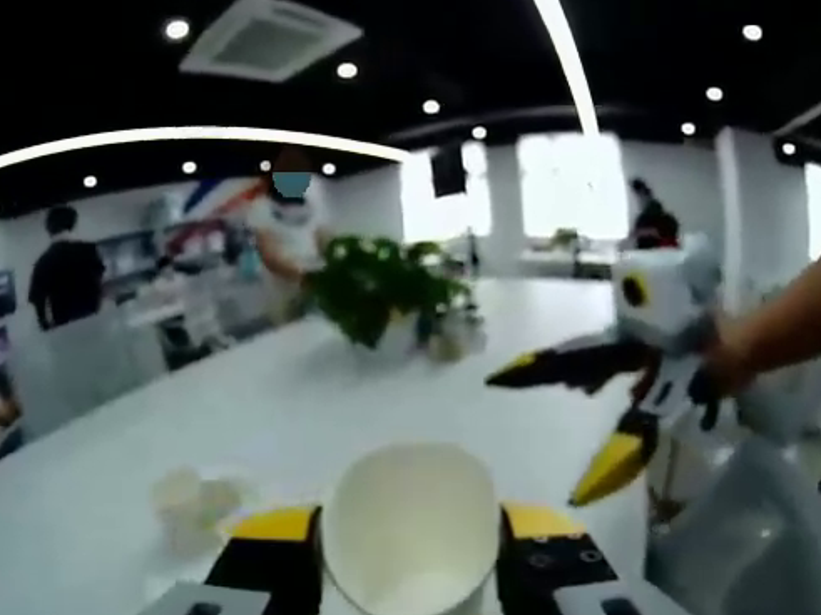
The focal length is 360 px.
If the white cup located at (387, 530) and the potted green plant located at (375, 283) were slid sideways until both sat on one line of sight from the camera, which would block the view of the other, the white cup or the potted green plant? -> The white cup.
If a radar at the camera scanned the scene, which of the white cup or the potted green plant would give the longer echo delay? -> The potted green plant.
